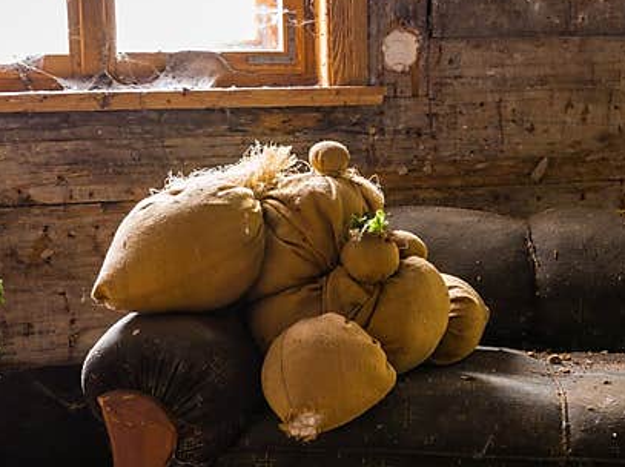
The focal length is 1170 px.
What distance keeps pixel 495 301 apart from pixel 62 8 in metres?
1.34

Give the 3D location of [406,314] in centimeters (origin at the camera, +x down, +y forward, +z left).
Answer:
(14, 208, -17)

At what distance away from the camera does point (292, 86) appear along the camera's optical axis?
3.08 metres

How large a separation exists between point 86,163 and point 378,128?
2.44 feet

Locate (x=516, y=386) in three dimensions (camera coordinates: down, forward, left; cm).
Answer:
(27, 206, -37)

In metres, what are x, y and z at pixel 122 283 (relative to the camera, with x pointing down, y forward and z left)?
(0.09, 2.05, 0.33)

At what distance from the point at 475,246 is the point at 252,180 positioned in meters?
0.65

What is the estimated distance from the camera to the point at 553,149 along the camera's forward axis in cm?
309

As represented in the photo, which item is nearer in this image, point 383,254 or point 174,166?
point 383,254

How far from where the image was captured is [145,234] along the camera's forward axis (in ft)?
6.79

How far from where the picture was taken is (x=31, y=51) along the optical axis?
10.0ft

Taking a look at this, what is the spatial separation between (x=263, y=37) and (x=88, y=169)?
591mm

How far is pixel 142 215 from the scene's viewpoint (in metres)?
2.12

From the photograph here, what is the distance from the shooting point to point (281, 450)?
1.98 m

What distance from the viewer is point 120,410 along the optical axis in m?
2.01

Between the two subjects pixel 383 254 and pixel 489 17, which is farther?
pixel 489 17

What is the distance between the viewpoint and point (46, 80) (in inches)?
119

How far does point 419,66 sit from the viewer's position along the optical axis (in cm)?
305

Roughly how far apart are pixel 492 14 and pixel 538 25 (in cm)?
12

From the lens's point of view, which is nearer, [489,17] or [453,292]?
[453,292]

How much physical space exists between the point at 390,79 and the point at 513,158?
39cm
